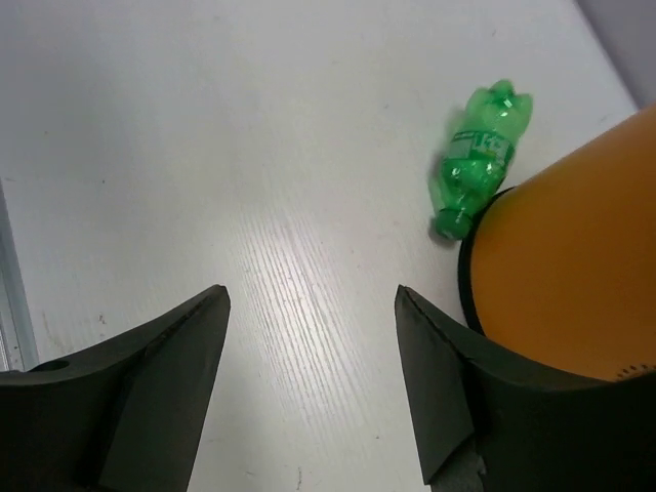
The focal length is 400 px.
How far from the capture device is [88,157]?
1.045 feet

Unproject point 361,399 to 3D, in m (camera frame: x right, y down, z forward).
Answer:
(0.026, 0.117, 0.319)

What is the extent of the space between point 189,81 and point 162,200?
0.390 ft

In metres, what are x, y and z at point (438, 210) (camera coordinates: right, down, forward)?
(0.106, -0.040, 0.388)

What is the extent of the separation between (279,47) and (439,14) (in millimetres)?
208

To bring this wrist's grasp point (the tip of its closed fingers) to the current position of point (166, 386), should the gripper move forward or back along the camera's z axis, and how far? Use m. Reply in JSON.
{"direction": "back", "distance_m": 0.055}

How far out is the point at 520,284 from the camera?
303 millimetres

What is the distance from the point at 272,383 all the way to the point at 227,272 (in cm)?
9.4

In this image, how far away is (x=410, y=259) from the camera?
366 mm

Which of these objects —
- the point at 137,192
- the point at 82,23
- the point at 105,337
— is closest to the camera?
the point at 105,337

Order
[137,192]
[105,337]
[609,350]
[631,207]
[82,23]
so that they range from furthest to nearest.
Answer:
1. [82,23]
2. [137,192]
3. [105,337]
4. [609,350]
5. [631,207]

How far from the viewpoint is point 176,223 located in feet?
1.054

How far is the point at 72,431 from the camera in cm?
6.0

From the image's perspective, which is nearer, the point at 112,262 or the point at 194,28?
the point at 112,262

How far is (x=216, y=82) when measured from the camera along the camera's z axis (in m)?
0.368

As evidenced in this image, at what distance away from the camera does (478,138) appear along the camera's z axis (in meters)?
0.361

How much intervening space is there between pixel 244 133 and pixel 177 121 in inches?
2.26

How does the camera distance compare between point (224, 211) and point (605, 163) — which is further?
point (224, 211)

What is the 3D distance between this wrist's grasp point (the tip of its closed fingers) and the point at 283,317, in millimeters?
179

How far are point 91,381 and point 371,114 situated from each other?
0.381 metres

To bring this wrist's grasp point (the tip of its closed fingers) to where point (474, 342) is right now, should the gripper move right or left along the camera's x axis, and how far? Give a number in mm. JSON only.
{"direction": "right", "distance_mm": 41}

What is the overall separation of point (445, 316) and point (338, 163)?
28.0cm

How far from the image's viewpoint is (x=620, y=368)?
0.250m

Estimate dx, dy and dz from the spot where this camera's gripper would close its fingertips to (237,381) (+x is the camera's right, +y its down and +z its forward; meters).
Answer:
(-0.062, 0.080, 0.150)

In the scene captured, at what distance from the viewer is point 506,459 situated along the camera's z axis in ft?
0.210

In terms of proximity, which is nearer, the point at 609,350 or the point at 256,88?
the point at 609,350

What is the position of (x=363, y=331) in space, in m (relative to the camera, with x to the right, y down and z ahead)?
(0.029, 0.066, 0.335)
